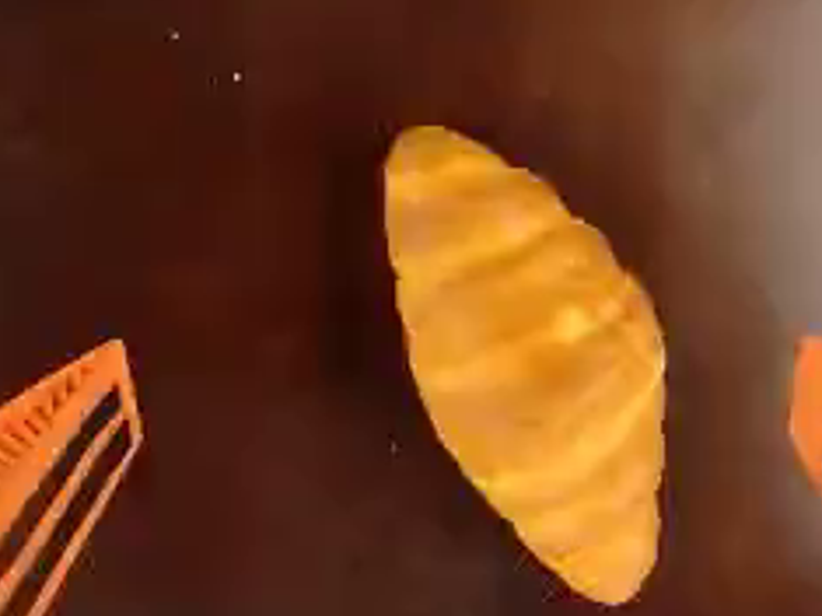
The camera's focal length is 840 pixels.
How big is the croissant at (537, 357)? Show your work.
Actual size ≈ 13.5 cm
Endpoints: (464, 138), (618, 599)
Size in the image = √((618 - 464)² + (599 - 138)²) = 486 px
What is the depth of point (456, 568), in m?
0.26
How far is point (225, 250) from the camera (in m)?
0.24
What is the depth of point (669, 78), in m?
0.26
